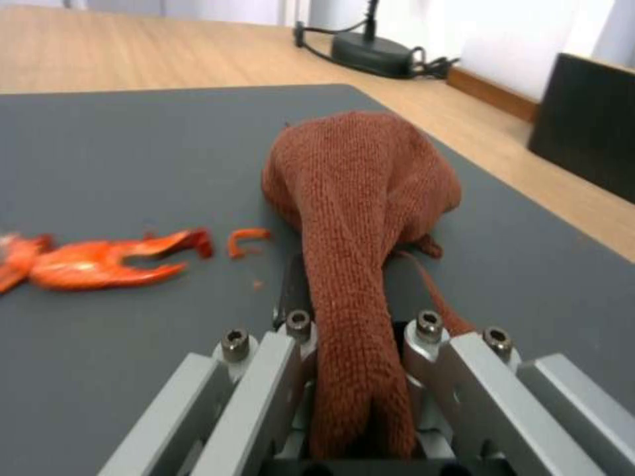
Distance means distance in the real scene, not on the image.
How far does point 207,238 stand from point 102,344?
62 mm

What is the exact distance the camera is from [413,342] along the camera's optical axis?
0.091 meters

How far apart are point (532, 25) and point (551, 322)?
1.481 ft

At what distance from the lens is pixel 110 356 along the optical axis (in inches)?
5.02

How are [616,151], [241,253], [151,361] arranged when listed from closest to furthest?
[151,361] < [241,253] < [616,151]

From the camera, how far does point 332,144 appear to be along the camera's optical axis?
0.440ft

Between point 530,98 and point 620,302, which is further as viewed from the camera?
point 530,98

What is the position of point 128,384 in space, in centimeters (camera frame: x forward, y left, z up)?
(12.1, 6.9, -4.1)

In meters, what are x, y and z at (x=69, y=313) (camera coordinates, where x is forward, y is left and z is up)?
(0.139, 0.104, -0.024)

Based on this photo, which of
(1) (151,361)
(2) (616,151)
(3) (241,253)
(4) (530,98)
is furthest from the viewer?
(4) (530,98)

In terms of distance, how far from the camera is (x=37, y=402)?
113 millimetres

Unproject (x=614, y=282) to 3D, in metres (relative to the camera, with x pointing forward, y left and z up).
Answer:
(0.211, -0.201, -0.022)

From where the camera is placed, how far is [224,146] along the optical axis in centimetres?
26.3

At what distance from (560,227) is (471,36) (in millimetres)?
406

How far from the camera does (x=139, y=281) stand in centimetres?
15.3

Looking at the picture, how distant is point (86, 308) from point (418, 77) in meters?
0.538

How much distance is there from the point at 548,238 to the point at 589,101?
0.158 metres

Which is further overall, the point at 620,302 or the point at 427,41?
the point at 427,41

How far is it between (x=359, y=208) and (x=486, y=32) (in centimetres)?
55.6

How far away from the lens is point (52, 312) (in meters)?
0.139

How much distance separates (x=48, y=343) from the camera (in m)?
0.129

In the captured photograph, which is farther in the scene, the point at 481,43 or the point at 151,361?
the point at 481,43

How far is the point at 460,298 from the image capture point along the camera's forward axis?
17.9 centimetres
